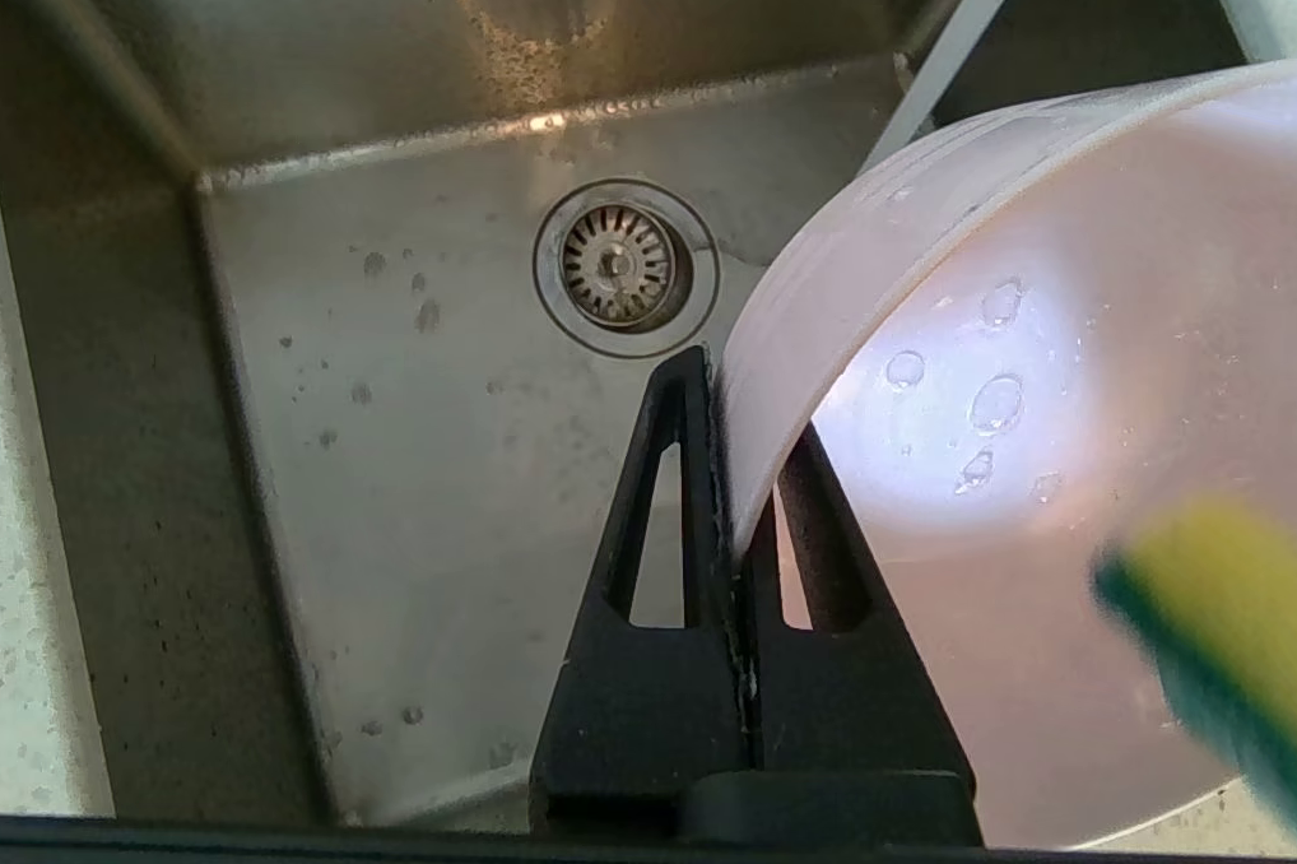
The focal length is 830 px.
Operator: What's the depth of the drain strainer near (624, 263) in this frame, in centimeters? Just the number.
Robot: 51.7
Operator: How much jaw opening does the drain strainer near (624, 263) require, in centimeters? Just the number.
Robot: 11.3
